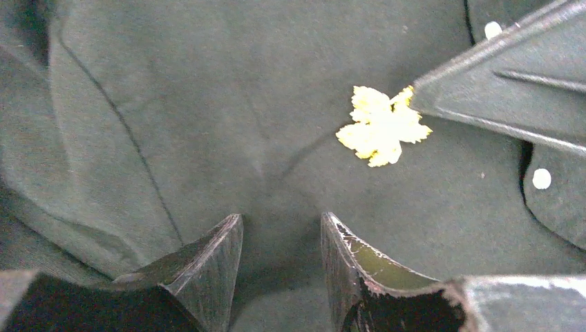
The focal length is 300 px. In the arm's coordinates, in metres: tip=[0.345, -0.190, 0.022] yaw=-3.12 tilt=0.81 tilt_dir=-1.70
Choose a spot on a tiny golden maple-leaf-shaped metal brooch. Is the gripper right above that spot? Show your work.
Tiny golden maple-leaf-shaped metal brooch: pixel (387, 126)
Going straight down, the gripper lands at: (281, 219)
Error right in the image: about 0.053 m
Error up in the image: about 0.047 m
Image right, in the arm's axes = (cos(yaw), sin(yaw)) = (cos(-3.12), sin(-3.12)) = (-1.000, -0.022)
Image up, in the arm's axes = (-sin(yaw), cos(yaw)) = (0.022, -1.000)
Move = error right * image right + error up * image up = 0.053 * (-1.000, -0.022) + 0.047 * (0.022, -1.000) = (-0.052, -0.048) m
Target = tip + move = (0.345, -0.190) + (-0.052, -0.048) = (0.293, -0.238) m
Length of the move = sqrt((-0.052)^2 + (-0.048)^2) = 0.071 m
Lined up (within 0.02 m)? 0.071 >= 0.02, so no
